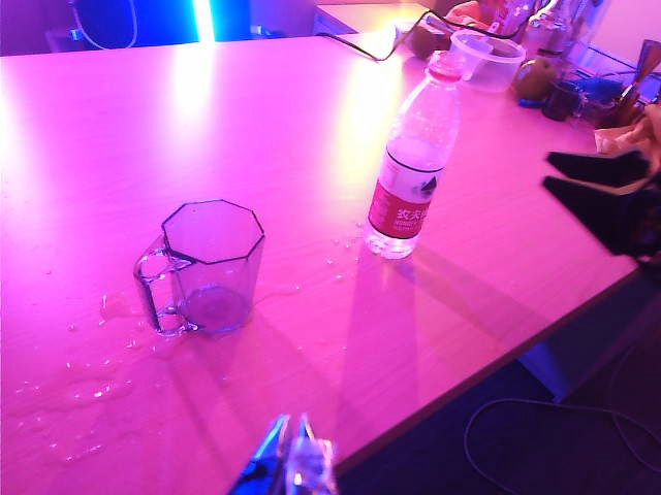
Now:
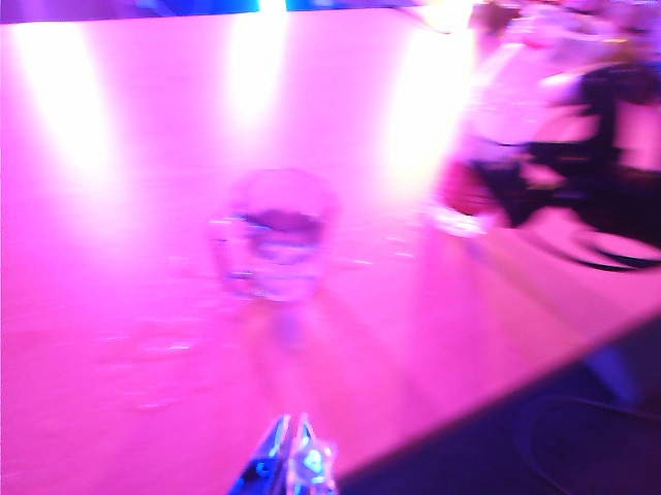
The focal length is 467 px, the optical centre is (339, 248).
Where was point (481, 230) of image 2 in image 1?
[408, 250]
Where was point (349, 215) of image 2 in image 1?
[283, 241]
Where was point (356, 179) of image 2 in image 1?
[291, 206]
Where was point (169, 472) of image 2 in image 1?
out of view
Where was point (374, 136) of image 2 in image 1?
[308, 162]
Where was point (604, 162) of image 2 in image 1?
moved
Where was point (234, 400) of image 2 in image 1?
[165, 438]
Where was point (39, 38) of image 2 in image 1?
out of view
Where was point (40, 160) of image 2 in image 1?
out of view
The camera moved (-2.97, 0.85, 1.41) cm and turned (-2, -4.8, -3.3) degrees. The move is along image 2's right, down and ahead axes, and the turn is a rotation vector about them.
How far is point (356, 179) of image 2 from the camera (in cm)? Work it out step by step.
In image 1: (291, 206)
Lens distortion: small
Without the rotation = (291, 206) rotated by (2, 4.8, 3.3) degrees = (333, 188)
Disparity in x = 333 - 356 = -23 px
Pixels from centre = 333 - 339 = -6 px
Depth = (focal length * move right - pixels from centre * move ahead) / disparity = (467 * (-2.97) - (-6) * 1.41) / (-23) = (-1386.99 - (-8.46)) / (-23) = -1378.53 / (-23) = 59.9 cm
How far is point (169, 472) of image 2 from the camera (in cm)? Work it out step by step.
In image 1: out of view, so can't triangulate
Depth by eye ≈ 32.7 cm
